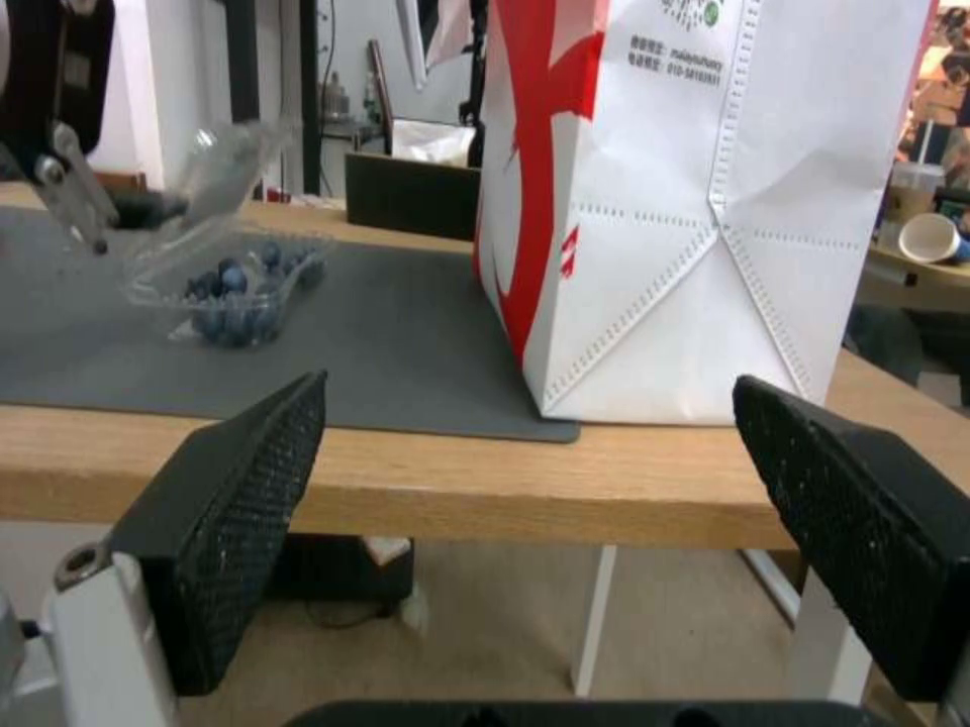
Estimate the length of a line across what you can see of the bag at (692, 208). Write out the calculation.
Actual span ≈ 25.5 cm
Endpoints: (480, 203), (875, 213)
Span in pixels = √((875 - 480)² + (213 - 203)²) = 395 px
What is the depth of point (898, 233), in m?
0.996
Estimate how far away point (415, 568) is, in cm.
134.2
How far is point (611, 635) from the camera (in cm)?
125.4
